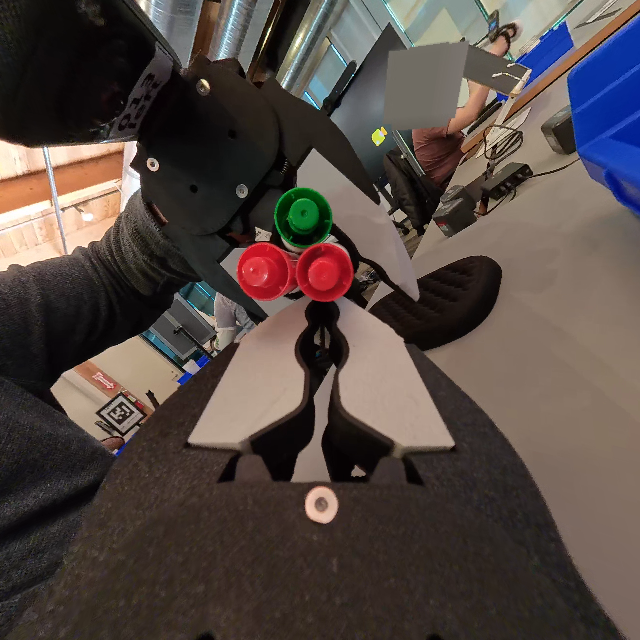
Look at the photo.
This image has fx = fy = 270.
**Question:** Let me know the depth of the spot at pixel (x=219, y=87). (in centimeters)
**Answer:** 11.6 cm

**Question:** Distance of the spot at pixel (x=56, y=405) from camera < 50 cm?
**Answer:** Yes

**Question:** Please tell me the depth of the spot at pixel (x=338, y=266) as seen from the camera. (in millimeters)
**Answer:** 83 mm

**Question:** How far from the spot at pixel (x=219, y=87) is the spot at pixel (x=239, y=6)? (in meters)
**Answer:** 3.600 m

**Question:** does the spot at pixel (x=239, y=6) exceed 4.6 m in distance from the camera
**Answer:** No

